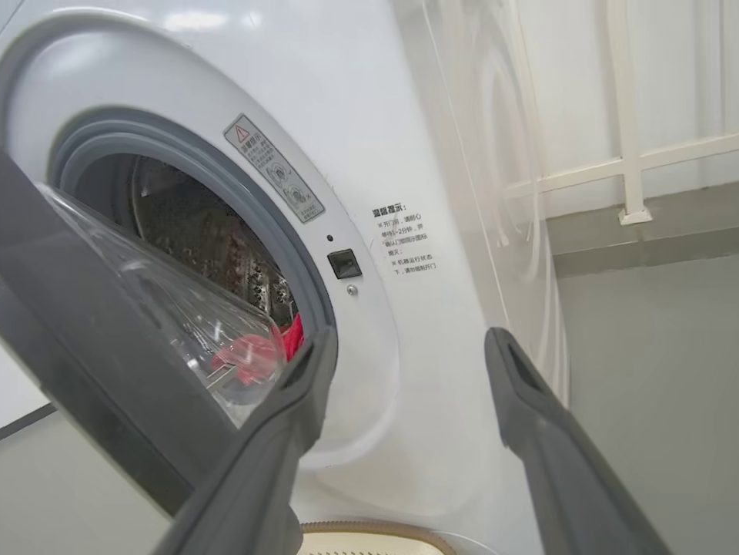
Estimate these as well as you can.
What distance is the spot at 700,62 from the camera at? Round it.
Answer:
Somewhere near 73 cm.
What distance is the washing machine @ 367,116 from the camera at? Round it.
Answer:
Somewhere near 20 cm.
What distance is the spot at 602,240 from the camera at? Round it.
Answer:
Somewhere near 85 cm.
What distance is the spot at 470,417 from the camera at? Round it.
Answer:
Somewhere near 29 cm.
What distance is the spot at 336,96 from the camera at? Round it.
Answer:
Somewhere near 20 cm.
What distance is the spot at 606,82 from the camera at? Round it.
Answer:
Somewhere near 80 cm.
